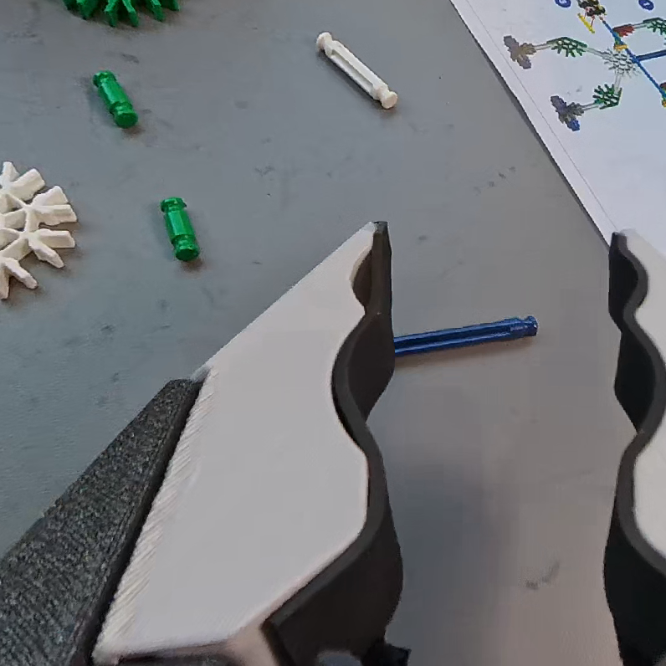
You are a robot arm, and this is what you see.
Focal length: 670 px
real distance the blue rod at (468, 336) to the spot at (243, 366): 9.6 cm
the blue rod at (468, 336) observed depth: 18.4 cm
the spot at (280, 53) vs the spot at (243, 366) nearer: the spot at (243, 366)
